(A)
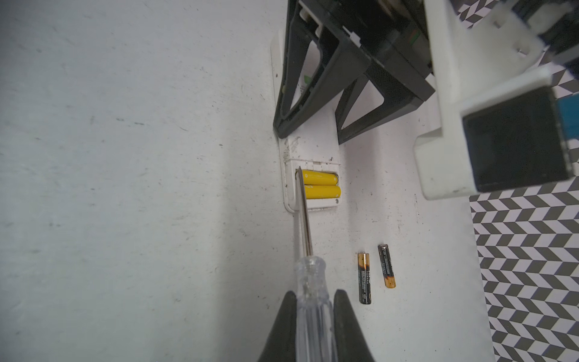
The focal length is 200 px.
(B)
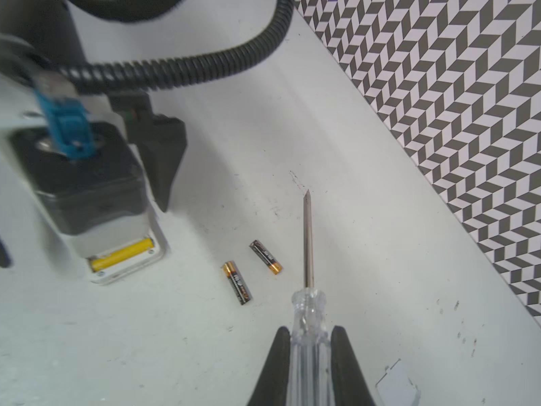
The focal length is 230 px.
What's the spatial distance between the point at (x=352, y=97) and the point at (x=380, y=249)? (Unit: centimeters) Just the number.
33.7

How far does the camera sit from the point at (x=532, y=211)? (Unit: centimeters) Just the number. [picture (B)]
33.2

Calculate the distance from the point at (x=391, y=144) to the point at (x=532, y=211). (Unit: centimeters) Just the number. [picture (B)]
26.7

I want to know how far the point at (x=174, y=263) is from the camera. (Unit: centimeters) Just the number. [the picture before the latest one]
10.6

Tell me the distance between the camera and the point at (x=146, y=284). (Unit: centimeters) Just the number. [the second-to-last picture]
9.8

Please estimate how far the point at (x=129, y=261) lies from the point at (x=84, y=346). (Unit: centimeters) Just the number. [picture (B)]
6.3

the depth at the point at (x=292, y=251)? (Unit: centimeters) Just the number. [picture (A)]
15.2

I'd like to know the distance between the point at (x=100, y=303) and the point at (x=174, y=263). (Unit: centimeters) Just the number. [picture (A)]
2.9

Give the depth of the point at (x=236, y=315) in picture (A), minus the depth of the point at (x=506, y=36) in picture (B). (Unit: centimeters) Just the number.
-18.5

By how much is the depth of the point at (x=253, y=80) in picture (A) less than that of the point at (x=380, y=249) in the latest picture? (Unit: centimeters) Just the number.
15.8

